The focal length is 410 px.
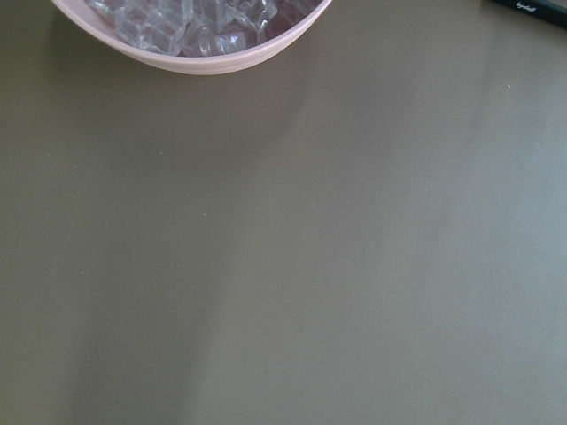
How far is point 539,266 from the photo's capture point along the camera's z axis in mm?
330

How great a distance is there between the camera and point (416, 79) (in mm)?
327

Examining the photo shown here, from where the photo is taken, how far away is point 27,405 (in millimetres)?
303

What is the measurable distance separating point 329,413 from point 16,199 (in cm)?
28.7

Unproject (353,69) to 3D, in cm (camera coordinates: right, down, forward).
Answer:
(5.4, -11.2, 32.4)

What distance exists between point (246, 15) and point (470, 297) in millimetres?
269

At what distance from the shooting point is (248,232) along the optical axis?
0.316 meters

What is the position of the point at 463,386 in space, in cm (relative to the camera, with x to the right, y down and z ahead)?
(14.2, 13.9, 32.4)

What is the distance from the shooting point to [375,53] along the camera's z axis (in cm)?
32.5

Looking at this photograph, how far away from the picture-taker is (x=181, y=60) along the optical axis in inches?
8.92

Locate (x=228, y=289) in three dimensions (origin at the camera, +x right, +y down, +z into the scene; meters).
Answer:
(-0.043, 0.060, 0.314)

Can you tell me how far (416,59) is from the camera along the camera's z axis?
1.075 ft

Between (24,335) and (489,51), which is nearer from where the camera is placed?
(24,335)

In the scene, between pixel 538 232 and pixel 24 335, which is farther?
pixel 538 232

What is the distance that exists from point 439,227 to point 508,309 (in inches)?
3.41

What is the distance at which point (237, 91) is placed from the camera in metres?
0.318

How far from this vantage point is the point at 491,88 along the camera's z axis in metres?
0.331

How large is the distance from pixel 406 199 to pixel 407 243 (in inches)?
1.38

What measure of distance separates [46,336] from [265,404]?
0.564 feet

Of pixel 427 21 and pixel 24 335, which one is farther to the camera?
pixel 427 21

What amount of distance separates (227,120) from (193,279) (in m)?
0.125
